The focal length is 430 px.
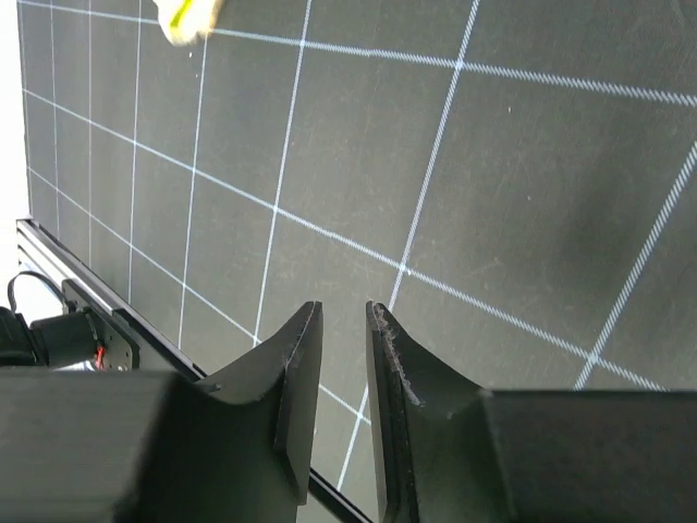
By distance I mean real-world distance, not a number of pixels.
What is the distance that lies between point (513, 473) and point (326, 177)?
25.0 centimetres

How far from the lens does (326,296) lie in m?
0.286

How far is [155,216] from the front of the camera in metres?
0.413

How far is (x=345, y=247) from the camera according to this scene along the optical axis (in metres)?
0.269

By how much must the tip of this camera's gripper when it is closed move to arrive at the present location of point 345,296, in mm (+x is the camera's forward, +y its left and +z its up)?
(126, 0, -5)

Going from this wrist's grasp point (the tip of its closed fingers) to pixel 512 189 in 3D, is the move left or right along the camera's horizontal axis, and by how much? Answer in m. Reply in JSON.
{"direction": "right", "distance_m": 0.079}

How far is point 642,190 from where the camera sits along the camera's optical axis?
169mm

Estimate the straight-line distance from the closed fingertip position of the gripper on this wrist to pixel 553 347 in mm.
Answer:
112

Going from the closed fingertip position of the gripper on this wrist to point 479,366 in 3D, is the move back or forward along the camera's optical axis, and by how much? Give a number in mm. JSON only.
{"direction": "forward", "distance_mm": 75}

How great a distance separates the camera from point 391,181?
9.47 inches

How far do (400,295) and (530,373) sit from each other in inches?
3.15

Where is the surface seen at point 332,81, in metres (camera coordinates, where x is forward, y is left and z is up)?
(0.255, 0.010, 0.108)

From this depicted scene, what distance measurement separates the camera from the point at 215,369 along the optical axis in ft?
1.269

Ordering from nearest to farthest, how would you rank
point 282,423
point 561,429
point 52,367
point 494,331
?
point 561,429 → point 282,423 → point 494,331 → point 52,367

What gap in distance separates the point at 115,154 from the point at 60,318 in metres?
0.208

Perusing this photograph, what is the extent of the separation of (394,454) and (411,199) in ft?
0.588

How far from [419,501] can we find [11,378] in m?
0.052

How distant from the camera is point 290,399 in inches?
2.99

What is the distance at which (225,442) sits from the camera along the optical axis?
5.0cm

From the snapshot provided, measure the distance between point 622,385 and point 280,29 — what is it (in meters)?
0.277

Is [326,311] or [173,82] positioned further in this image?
[173,82]

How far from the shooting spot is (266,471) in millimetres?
62

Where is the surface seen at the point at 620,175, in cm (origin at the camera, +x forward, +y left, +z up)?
(17.2, -11.0, 3.5)

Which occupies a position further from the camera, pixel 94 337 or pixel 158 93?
pixel 94 337

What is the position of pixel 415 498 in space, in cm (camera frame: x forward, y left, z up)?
(6.2, -1.0, -3.5)

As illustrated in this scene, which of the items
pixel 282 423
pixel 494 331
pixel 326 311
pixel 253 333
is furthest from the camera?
pixel 253 333

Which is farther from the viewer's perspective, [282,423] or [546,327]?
[546,327]
